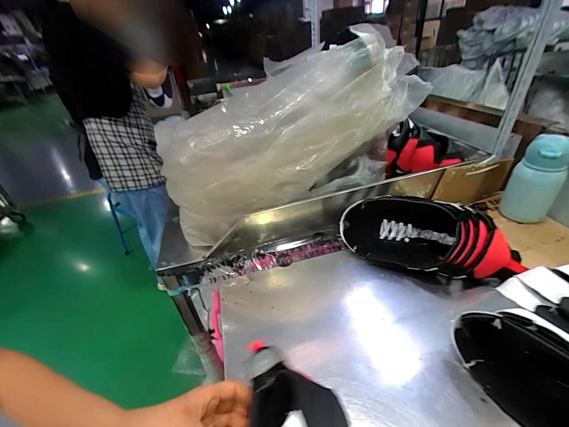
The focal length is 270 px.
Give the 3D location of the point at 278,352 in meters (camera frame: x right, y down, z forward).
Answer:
(-0.008, 0.170, 0.329)

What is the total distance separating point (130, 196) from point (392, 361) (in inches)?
45.08

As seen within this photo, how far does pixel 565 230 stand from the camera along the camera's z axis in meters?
0.54

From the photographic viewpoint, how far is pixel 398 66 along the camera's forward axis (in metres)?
0.61

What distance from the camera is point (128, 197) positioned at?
114.5 centimetres

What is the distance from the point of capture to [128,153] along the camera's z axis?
108.6 cm

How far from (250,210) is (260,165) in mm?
101

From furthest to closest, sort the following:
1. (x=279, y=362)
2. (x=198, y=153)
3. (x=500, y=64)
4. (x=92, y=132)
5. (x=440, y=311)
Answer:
(x=500, y=64), (x=92, y=132), (x=198, y=153), (x=440, y=311), (x=279, y=362)

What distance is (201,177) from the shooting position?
50.7 cm

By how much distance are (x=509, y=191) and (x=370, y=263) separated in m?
0.34

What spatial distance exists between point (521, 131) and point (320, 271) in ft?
1.92

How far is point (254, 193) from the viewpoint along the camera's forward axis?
0.52m

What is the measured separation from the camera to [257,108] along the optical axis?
0.49m

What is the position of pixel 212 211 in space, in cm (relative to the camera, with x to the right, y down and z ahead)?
(-14.5, -0.4, 53.9)

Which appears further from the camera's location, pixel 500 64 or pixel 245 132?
pixel 500 64

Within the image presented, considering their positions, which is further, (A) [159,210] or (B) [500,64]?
(B) [500,64]

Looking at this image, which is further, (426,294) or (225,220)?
(225,220)

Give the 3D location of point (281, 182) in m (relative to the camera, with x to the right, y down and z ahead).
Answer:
(-0.006, -0.060, 0.514)

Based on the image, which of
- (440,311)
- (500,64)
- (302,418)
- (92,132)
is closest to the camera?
(302,418)

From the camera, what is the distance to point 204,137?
49.7 centimetres

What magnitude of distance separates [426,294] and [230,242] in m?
0.38

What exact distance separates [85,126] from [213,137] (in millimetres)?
877

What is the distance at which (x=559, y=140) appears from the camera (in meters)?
0.50
